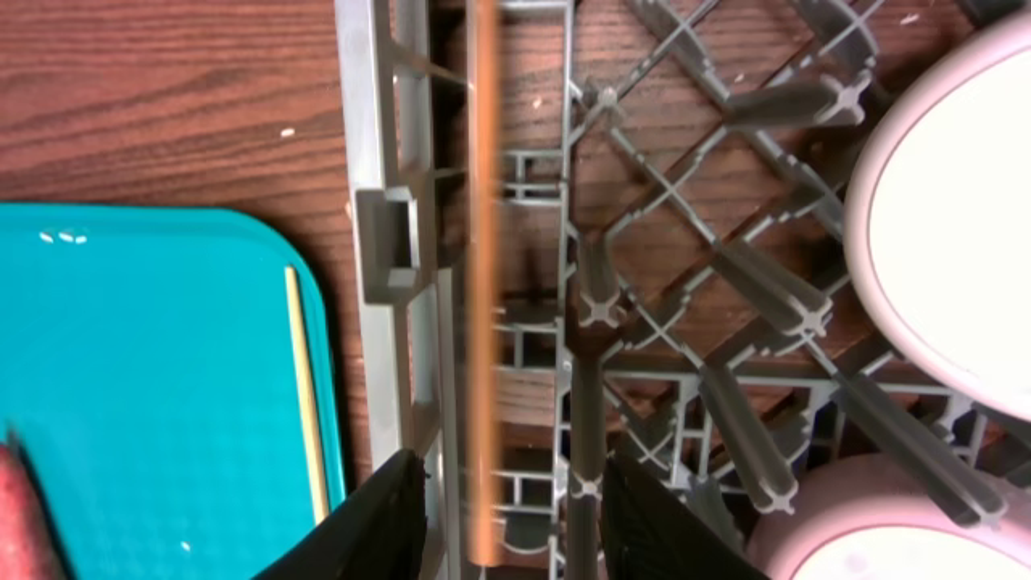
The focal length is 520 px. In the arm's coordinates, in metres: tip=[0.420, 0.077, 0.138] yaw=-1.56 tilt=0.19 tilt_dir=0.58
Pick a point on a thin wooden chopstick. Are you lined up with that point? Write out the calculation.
Thin wooden chopstick: at (298, 337)
Going straight down, the gripper lands at: (545, 288)
Gap right in the picture ~ -0.116 m
Gap up in the picture ~ -0.030 m
Picture right, in the arm's axes = (cos(yaw), sin(yaw)) = (cos(-1.56), sin(-1.56)) = (0.011, -1.000)
Picture up, in the arm's axes = (-sin(yaw), cos(yaw)) = (1.000, 0.011)
Move = gap right * picture right + gap up * picture up = -0.116 * (0.011, -1.000) + (-0.030) * (1.000, 0.011) = (-0.031, 0.116) m
Goal = tip + move = (0.420, 0.077) + (-0.031, 0.116) = (0.389, 0.193) m
Length of the move = sqrt((-0.031)**2 + 0.116**2) = 0.120 m
Lined up (within 0.02 m)? 0.120 >= 0.02, so no
